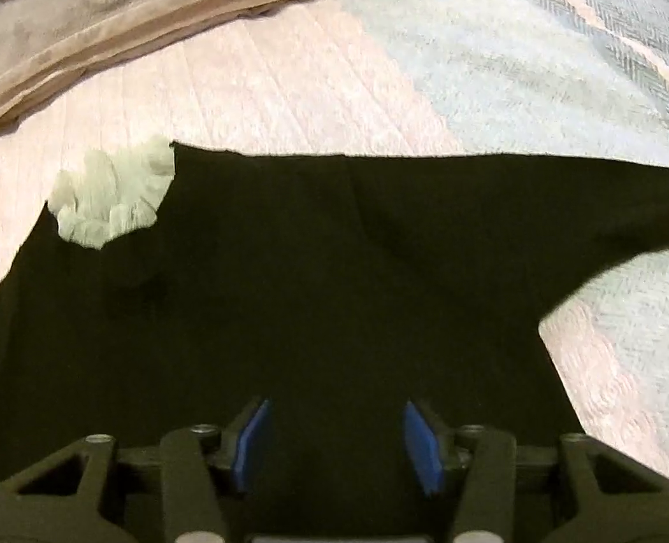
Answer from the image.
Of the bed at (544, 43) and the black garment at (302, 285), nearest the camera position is the black garment.
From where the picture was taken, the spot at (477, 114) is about 36 cm away.
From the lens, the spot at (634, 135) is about 34 cm away.
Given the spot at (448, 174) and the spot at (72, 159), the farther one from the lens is the spot at (72, 159).
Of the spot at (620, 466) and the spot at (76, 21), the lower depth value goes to the spot at (620, 466).
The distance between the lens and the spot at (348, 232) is 30 cm.
